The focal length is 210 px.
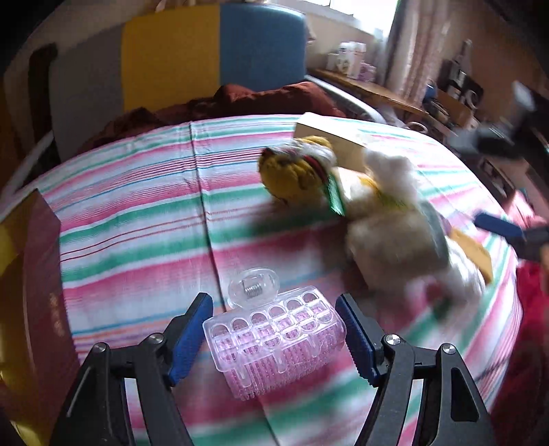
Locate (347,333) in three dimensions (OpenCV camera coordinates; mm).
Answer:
(36, 45, 92)

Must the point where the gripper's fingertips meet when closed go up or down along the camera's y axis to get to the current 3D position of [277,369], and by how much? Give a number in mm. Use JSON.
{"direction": "down", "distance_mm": 22}

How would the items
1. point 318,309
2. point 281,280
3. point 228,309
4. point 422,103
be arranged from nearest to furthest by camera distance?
point 318,309 < point 228,309 < point 281,280 < point 422,103

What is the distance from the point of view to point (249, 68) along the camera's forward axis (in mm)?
613

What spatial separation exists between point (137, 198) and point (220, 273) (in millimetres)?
123

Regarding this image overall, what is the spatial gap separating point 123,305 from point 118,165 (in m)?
0.195

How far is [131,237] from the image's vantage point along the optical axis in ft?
0.488

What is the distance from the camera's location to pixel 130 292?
122 mm

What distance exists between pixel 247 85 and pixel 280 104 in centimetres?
42.4

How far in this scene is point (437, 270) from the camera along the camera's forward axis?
0.380 feet

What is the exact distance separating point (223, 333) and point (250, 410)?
2.15 inches

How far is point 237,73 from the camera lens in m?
0.612

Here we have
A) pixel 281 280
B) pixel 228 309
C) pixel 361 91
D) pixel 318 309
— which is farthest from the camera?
pixel 361 91

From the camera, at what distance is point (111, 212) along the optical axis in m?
0.163

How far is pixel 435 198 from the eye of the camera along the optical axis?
25.6 centimetres

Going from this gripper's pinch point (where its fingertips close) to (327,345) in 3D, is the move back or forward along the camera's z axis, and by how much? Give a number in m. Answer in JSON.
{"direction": "back", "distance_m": 0.040}

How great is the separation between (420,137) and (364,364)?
2.134 feet

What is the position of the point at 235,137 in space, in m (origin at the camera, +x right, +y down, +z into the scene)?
(-0.052, -0.141, 0.263)

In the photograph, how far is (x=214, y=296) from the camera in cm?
13.1

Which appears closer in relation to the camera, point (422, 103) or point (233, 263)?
point (233, 263)

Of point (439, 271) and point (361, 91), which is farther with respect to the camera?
point (361, 91)

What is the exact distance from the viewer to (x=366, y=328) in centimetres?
7.7

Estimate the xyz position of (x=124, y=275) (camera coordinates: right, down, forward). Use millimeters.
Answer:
(-112, 26, 129)

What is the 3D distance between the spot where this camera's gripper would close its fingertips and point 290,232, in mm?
62

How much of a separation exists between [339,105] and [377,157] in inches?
25.75

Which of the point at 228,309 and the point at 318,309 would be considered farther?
the point at 228,309

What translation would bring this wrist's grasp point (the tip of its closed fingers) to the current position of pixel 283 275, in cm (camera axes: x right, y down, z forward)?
(0.8, -1.0, 1.8)
